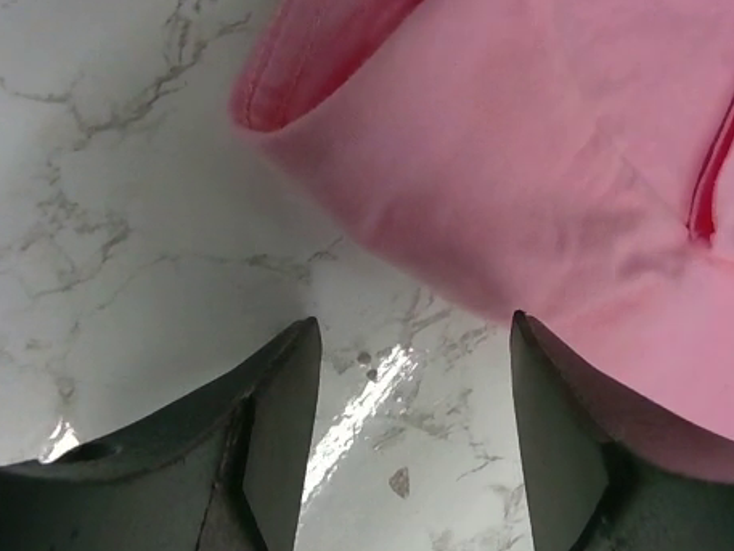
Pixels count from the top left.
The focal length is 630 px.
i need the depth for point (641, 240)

roughly 184 millimetres

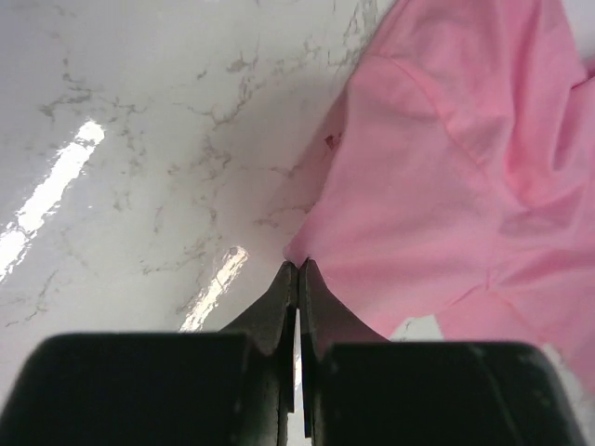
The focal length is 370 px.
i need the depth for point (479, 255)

roughly 292 millimetres

